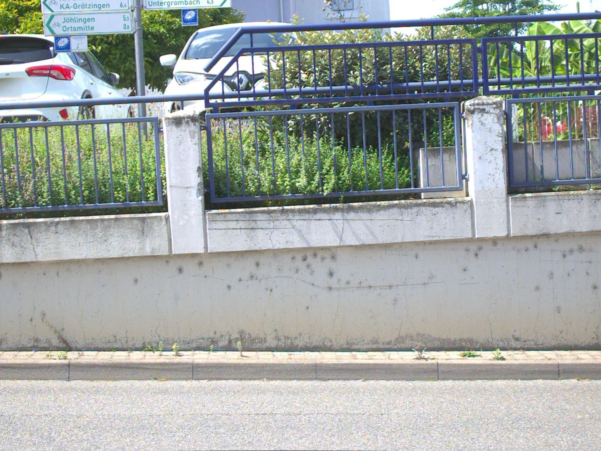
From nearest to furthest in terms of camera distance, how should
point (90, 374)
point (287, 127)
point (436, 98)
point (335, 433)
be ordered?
point (335, 433), point (90, 374), point (436, 98), point (287, 127)

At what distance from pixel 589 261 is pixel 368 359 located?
208 centimetres

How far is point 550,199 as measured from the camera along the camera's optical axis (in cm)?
1087

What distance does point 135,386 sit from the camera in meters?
10.2

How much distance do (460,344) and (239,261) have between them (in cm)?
200

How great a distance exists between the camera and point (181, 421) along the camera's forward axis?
869 centimetres

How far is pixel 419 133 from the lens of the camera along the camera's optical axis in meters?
11.4

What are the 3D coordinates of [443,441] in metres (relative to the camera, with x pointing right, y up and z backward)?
(0.90, -1.35, -8.14)

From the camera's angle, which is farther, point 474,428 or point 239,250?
point 239,250

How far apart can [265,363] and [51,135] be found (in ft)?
10.7

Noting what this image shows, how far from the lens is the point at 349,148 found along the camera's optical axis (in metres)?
11.9

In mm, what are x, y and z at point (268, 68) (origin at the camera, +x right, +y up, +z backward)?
(-332, 1593, -13170)

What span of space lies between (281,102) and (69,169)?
78.6 inches

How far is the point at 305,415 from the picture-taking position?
897 centimetres

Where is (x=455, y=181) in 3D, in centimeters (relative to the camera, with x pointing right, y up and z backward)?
(134, 38, -1114)

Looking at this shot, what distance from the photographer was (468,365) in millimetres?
10584

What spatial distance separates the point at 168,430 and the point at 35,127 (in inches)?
139

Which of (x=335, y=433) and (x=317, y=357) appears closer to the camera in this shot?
(x=335, y=433)

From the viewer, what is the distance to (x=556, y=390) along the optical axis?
10.3 m

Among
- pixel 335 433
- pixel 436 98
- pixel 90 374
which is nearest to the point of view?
pixel 335 433

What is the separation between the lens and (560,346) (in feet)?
36.2

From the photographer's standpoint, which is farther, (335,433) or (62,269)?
(62,269)

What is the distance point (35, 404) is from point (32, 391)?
1.98 ft
